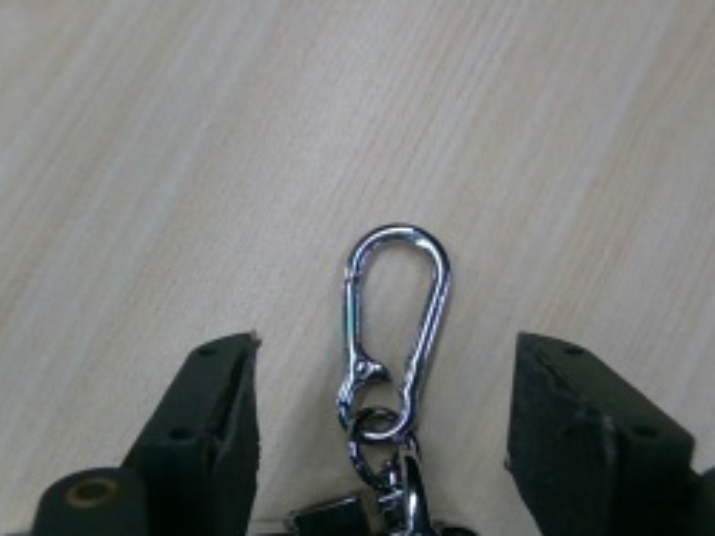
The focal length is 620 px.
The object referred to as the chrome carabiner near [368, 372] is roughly 0.045 m long.
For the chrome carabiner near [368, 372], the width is 0.019 m.
